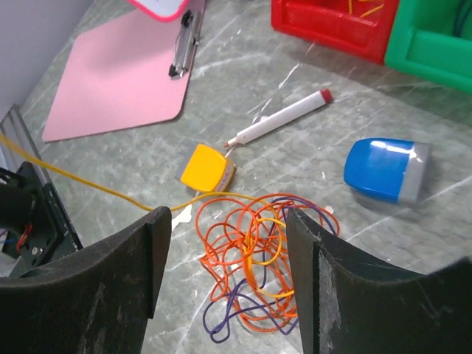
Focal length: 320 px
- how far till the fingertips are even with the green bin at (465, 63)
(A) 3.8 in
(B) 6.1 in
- A
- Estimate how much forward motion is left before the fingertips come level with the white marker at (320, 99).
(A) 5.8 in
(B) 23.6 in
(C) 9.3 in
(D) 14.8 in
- A
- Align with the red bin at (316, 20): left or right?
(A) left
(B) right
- B
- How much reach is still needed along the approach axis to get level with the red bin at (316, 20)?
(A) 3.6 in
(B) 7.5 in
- B
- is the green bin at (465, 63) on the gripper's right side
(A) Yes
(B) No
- A
